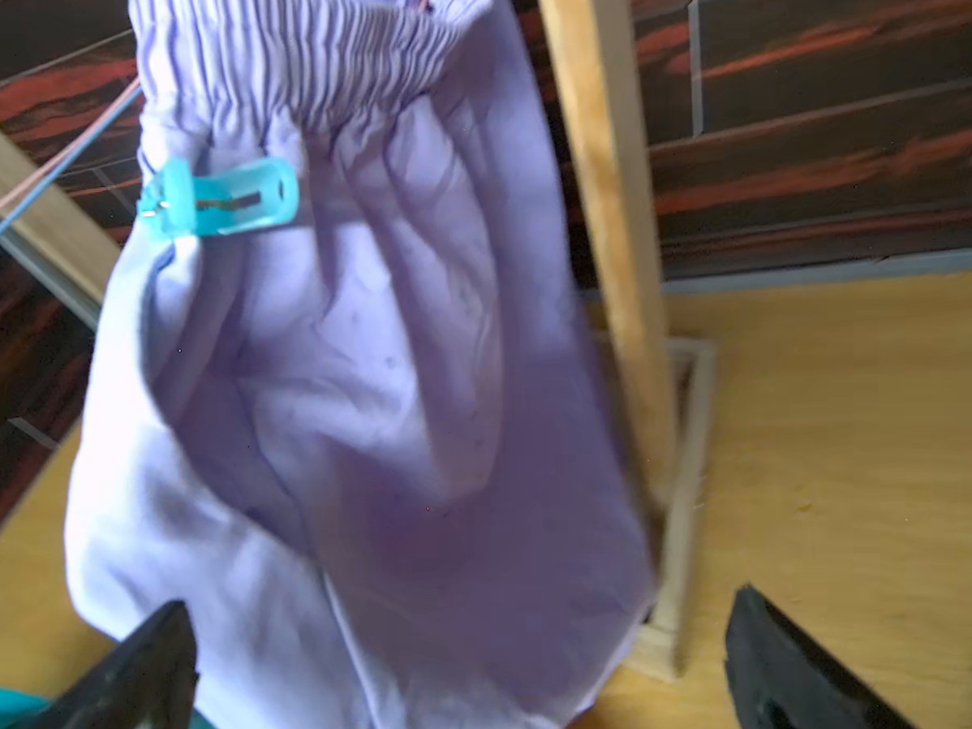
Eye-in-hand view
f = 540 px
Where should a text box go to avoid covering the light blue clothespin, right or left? right
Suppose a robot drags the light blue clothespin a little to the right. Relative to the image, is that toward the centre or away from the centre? toward the centre
